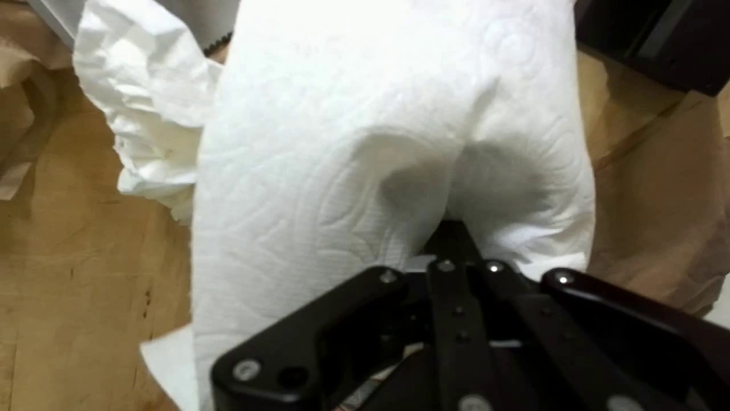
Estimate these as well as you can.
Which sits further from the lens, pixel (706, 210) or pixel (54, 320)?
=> pixel (706, 210)
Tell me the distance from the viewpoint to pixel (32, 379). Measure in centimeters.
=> 22.3 centimeters
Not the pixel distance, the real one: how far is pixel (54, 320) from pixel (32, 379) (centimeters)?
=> 4.0 centimeters
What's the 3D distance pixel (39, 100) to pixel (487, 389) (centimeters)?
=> 19.5 centimeters
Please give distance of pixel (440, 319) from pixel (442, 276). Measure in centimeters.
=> 2.7 centimeters
